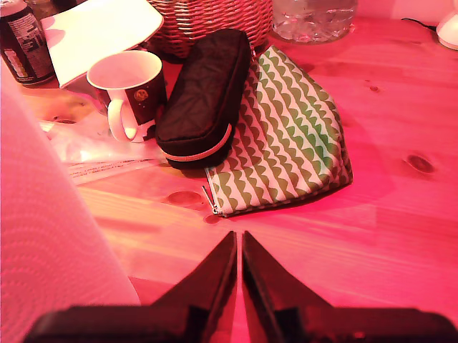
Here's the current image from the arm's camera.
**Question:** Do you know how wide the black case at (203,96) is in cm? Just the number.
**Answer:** 8.0

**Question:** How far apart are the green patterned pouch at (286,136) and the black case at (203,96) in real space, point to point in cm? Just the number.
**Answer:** 10.0

